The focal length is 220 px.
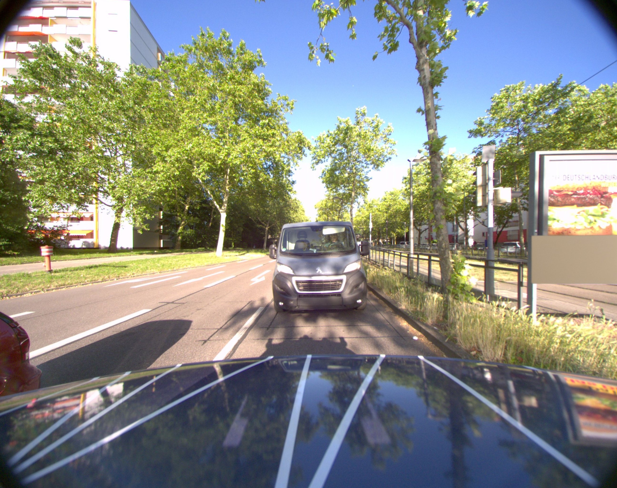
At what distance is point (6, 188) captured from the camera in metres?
14.9

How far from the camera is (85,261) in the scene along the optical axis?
1555 cm

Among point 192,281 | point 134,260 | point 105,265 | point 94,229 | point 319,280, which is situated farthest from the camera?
point 94,229

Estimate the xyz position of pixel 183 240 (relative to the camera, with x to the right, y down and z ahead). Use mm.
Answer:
(-19525, -904, 33648)

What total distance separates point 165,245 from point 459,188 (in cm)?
4950

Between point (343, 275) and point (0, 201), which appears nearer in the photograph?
point (343, 275)

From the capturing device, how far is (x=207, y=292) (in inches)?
321

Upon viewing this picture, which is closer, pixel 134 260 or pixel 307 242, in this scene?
pixel 307 242

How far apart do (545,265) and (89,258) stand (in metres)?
24.1

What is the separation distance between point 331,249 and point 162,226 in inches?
1821

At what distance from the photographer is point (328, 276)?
4222 millimetres

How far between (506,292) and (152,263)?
19.3 meters

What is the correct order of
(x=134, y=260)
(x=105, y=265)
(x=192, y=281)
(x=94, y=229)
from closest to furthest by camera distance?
(x=192, y=281) → (x=105, y=265) → (x=134, y=260) → (x=94, y=229)

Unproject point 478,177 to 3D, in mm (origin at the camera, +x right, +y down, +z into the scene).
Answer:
(4495, -1823, 5781)

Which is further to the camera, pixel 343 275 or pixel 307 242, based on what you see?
pixel 307 242

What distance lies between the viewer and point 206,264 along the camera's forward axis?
57.1 ft

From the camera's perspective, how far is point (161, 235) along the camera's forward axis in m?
44.0

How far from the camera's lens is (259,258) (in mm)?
27569

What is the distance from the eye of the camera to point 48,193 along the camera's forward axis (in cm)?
1334

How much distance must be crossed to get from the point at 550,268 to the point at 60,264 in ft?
71.6

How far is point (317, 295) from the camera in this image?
4.24m

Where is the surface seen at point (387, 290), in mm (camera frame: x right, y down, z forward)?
(2393, 1349, 6673)

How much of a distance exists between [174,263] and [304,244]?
1420cm
